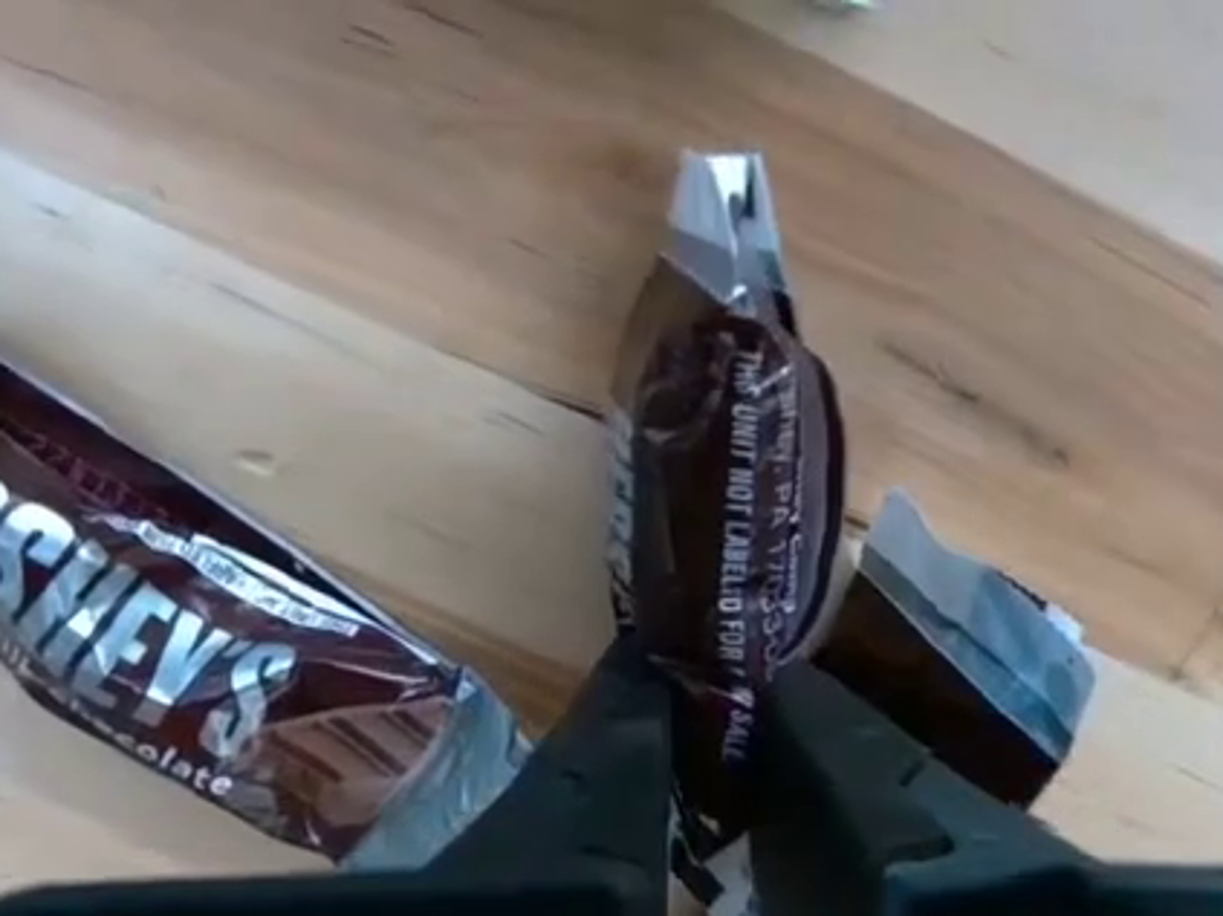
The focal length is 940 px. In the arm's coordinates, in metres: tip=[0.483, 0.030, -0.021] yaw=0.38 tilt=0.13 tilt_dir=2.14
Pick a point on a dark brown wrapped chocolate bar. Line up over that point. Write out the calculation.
Dark brown wrapped chocolate bar: at (721, 495)
Spot straight below the gripper: (714, 655)
Error right in the picture ≈ -0.001 m
Error up in the picture ≈ 0.025 m
Picture right, in the arm's axes = (cos(yaw), sin(yaw)) = (cos(0.38), sin(0.38)) = (0.929, 0.371)
Picture up, in the arm's axes = (-sin(yaw), cos(yaw)) = (-0.371, 0.929)
Move = error right · picture right + error up · picture up = -0.001 · (0.929, 0.371) + 0.025 · (-0.371, 0.929) = (-0.010, 0.023) m
New position = tip + move = (0.483, 0.030) + (-0.010, 0.023) = (0.473, 0.053) m
Distance to move = √((-0.010)² + 0.023²) = 0.025 m
Lined up already (within 0.02 m)? 0.025 ≥ 0.02, so no
